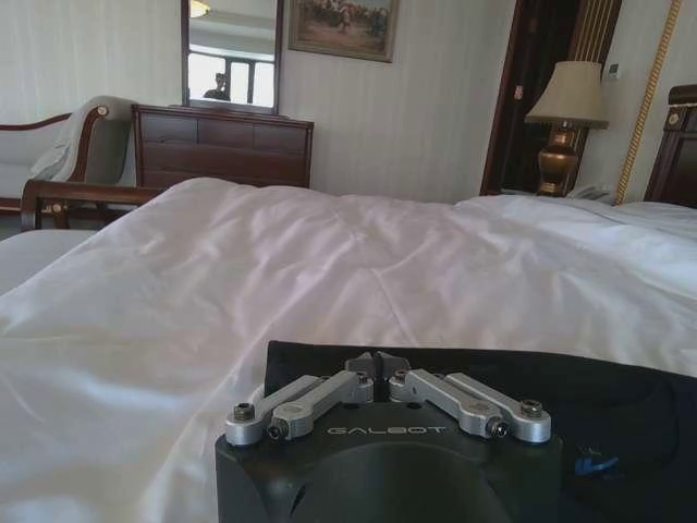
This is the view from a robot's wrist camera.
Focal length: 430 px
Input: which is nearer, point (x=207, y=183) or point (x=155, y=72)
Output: point (x=207, y=183)
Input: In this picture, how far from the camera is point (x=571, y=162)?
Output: 2.41 m
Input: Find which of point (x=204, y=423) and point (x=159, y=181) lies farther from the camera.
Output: point (x=159, y=181)
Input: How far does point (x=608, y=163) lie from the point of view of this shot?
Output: 2.39 m
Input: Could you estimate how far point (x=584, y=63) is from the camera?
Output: 2.25 m
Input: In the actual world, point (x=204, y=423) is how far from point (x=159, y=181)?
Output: 2.88 m
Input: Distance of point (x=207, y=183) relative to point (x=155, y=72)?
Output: 2.26 m
